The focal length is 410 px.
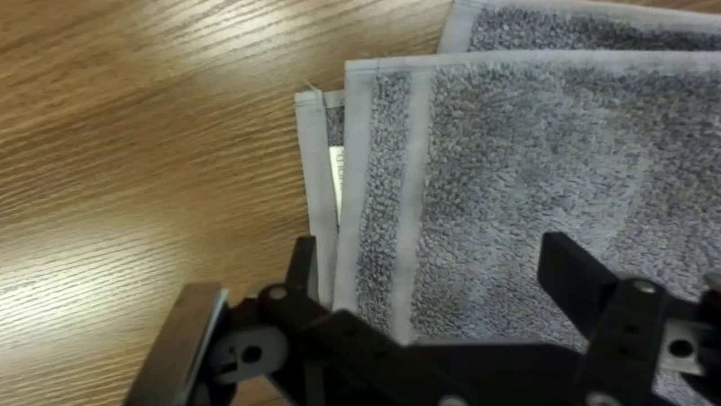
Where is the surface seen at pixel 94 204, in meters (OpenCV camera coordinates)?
(-0.160, 0.000, 0.247)

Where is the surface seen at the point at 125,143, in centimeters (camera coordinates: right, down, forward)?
(-13.5, -3.5, 23.6)

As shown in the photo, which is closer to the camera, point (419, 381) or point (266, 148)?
point (419, 381)

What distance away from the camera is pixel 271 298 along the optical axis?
0.11 meters

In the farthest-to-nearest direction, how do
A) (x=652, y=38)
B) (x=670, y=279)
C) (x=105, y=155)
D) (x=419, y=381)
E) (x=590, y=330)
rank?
(x=105, y=155) → (x=670, y=279) → (x=652, y=38) → (x=590, y=330) → (x=419, y=381)

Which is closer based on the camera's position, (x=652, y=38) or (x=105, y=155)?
(x=652, y=38)

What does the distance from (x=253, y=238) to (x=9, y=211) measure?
0.514 feet

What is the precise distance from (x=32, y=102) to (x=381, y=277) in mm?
223

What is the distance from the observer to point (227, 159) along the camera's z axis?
23.0 centimetres

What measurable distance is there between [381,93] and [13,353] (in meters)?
0.30

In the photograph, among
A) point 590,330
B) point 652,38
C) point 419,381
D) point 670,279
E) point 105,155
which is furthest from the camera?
point 105,155

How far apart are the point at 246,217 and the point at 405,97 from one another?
113mm

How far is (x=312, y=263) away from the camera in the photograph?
137 mm

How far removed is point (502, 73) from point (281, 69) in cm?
10.9

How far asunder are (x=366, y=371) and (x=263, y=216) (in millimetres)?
167

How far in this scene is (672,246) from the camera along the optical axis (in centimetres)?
20.2

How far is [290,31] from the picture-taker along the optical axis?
0.21 meters

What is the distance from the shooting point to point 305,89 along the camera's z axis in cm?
21.6

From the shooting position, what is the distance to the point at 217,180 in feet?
0.76

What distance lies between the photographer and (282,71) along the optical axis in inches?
8.40

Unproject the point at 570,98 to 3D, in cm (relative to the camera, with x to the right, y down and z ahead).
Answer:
(9.5, -4.8, 18.9)

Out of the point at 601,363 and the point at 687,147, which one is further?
the point at 687,147

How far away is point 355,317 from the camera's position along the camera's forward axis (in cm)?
9.5
